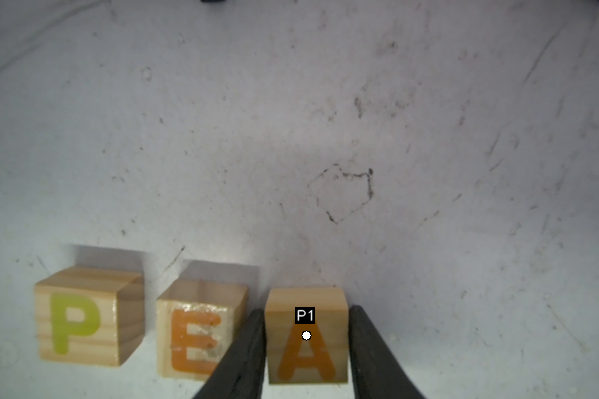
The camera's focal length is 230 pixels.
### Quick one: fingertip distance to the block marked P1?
12 mm

